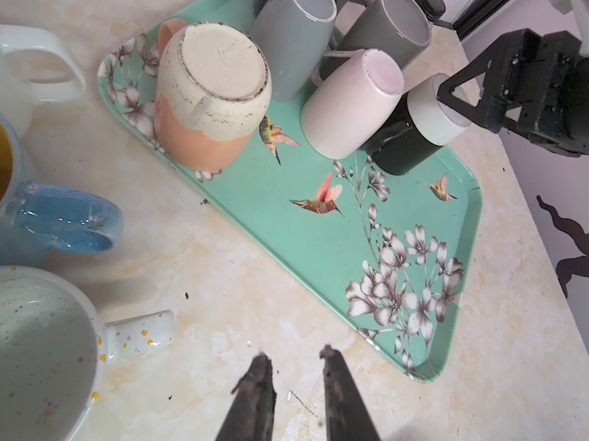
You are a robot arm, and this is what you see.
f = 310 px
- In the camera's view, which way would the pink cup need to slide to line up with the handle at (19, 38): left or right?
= left
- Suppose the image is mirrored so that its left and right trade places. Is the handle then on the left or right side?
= right
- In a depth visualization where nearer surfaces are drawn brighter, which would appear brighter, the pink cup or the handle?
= the handle
